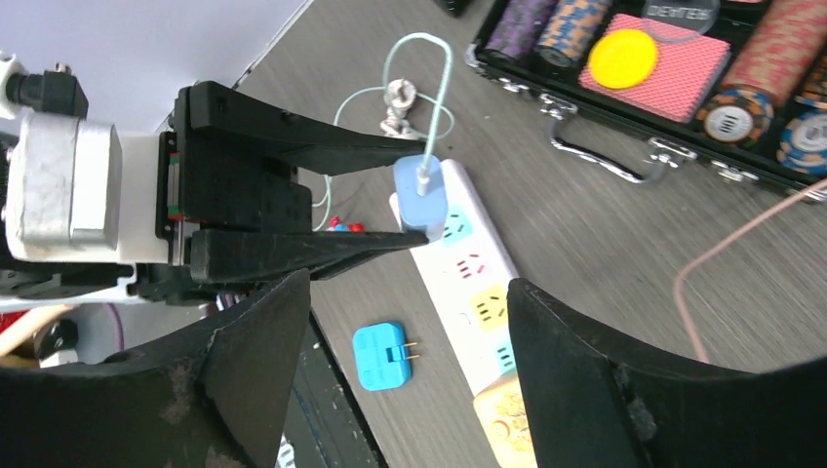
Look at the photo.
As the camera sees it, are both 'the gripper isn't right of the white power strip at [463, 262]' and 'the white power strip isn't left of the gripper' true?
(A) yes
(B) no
A
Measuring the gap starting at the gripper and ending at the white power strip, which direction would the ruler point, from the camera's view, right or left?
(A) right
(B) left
A
